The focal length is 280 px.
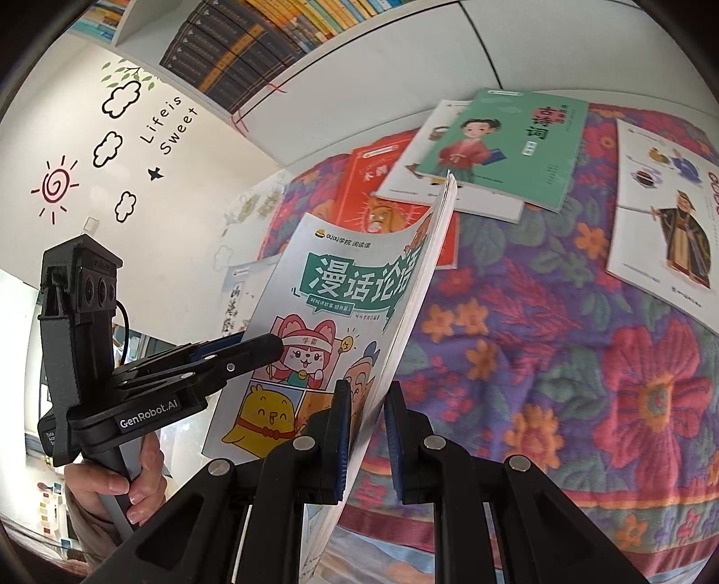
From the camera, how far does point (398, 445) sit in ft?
0.257

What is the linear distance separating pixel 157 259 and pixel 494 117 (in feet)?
5.280

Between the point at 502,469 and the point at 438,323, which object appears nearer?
the point at 502,469

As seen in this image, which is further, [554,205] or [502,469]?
[554,205]

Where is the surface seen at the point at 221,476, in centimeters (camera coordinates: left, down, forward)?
(3.9, 4.4, 6.1)

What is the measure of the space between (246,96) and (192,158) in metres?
1.351

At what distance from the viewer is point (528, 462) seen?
62 millimetres

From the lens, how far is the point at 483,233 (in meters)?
0.225

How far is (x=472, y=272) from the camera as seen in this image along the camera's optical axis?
0.221m

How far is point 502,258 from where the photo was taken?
20.9 cm

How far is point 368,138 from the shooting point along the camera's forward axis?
16.20 inches

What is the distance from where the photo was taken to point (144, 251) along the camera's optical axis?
1.136m

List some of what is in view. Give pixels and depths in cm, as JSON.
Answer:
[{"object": "flowered cloth", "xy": [561, 359], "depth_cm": 15.7}]

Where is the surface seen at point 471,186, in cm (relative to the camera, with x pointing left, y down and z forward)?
(-11.0, -13.2, 24.1)

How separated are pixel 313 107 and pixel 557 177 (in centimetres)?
42.3

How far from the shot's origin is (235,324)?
1.159ft

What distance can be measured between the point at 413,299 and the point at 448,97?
0.419 m

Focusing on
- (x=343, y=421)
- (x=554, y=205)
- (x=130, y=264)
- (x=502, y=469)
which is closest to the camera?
(x=502, y=469)
